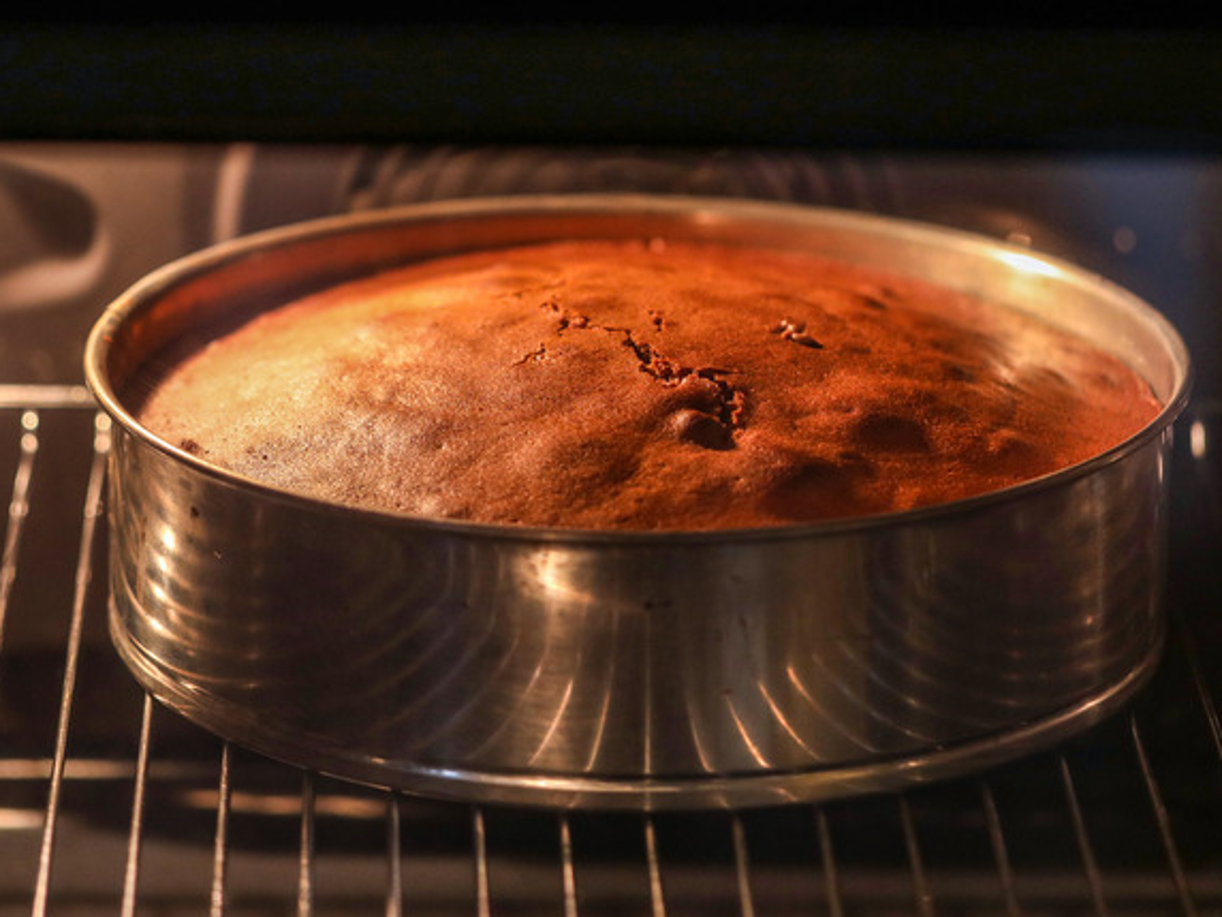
> what depth is the cake at <641, 387> at
1: 2541 mm
2: 5145 mm
3: 1255 mm
4: 619 mm
4: 619 mm
> what depth is the round cake pan at <633, 608> at
1: 1308 mm
2: 564 mm
3: 370 mm
4: 859 mm
2: 564 mm
> How long is the round cake pan at <633, 608> in reality?
1: 232 mm
2: 485 mm
1: 232 mm
> How long is the cake at <641, 387> please?
1: 357 mm
2: 238 mm
2: 238 mm
> How far does the round cake pan at <633, 608> sit from the cake at <641, 387>?
1: 74 mm
2: 34 mm
3: 16 mm
4: 8 mm
1: 74 mm
